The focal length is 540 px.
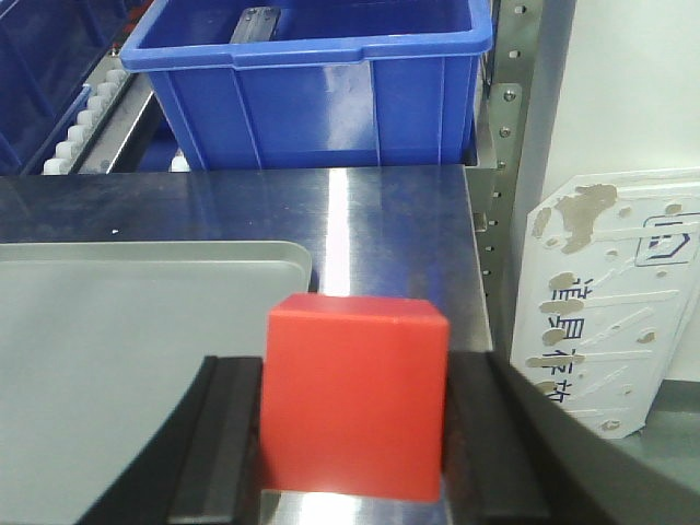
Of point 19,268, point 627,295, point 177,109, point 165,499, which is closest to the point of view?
point 165,499

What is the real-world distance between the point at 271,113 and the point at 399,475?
504 millimetres

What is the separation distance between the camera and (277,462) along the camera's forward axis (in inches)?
3.99

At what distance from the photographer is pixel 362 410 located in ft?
0.328

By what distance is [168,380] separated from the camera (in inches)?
15.16

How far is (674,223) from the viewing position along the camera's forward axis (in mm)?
850

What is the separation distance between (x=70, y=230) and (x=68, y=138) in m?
0.276

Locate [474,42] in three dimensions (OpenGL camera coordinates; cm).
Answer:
(10.7, 17.7, -48.1)

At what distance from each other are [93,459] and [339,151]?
0.374m

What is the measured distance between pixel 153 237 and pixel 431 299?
0.898 feet

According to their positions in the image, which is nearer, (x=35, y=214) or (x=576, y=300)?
(x=35, y=214)

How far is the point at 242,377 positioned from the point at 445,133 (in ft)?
1.636

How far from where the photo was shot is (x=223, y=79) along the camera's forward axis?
53.3cm

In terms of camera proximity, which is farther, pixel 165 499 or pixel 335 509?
pixel 335 509

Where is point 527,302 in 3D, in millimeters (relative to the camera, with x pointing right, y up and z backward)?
(304, -103, -947)

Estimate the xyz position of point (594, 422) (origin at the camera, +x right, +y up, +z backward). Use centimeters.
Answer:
(51.0, -38.0, -115.7)

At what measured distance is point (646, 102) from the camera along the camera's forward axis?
0.744m

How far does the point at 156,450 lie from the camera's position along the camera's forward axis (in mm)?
85

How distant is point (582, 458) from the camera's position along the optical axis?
0.076 meters

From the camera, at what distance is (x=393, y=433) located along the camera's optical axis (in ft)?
0.333

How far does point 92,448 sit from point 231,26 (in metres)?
0.606

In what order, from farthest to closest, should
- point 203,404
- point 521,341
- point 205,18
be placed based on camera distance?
1. point 521,341
2. point 205,18
3. point 203,404
